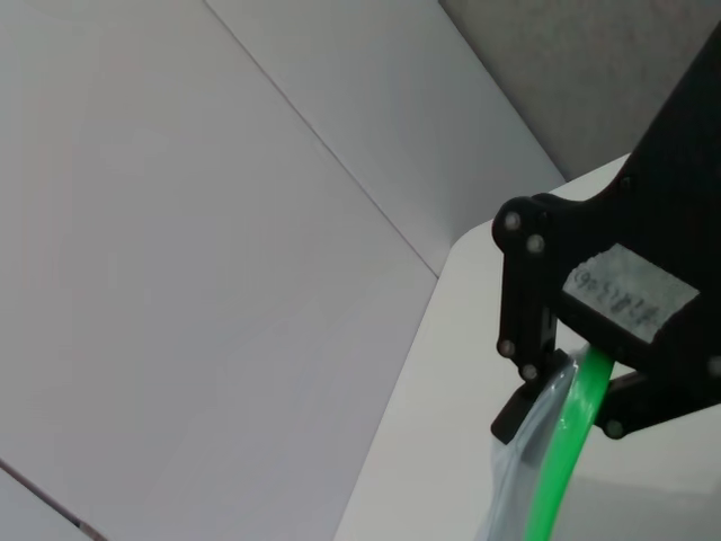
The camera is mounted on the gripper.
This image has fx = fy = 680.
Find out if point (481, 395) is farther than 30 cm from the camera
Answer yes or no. yes
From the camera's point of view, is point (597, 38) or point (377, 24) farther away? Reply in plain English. Comparing point (597, 38) and point (377, 24), the more distant object is point (597, 38).
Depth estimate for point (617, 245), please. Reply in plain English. The estimated depth of point (617, 245) from the camera is 25 cm.
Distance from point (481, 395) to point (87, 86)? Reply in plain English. Taking depth into account, point (87, 86) and point (481, 395) are 36 cm apart.
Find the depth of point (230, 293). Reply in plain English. Seen from the camera, point (230, 293) lies at a depth of 52 cm.
